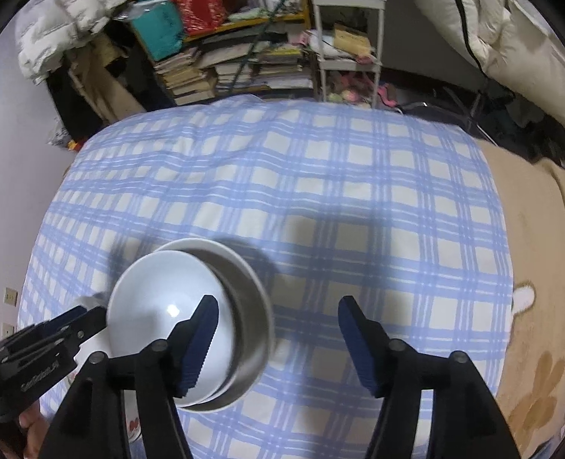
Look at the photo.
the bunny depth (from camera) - no bunny in this image
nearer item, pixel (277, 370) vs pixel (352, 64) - pixel (277, 370)
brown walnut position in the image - not found
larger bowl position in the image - (249, 291)
